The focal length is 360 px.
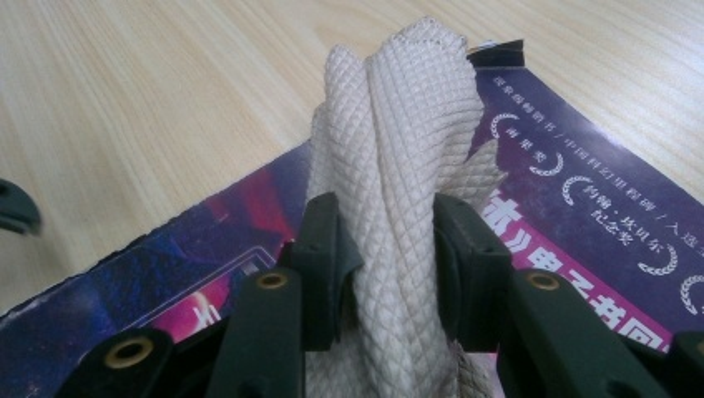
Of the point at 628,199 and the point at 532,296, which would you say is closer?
the point at 532,296

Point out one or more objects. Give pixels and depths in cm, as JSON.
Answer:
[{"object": "cloth", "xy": [396, 166], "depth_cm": 8.4}]

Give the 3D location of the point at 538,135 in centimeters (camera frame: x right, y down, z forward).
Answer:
(7.1, -2.4, 13.6)

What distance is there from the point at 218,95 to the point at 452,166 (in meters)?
0.11

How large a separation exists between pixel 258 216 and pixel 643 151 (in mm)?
151

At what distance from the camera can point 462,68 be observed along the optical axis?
0.327ft

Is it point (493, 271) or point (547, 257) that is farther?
point (547, 257)

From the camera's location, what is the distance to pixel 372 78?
9.6 centimetres

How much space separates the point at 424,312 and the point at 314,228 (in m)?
0.03

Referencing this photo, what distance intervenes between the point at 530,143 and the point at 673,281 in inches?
2.43

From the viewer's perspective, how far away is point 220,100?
154 millimetres

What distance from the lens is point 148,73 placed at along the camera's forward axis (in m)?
0.16

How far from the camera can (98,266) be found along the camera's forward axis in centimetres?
11.6

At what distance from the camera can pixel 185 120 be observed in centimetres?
14.8

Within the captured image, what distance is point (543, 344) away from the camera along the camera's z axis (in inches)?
2.06

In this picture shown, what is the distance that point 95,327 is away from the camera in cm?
10.4

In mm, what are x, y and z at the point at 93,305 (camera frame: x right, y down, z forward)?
(-77, 32, 107)

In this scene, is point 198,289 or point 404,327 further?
point 198,289
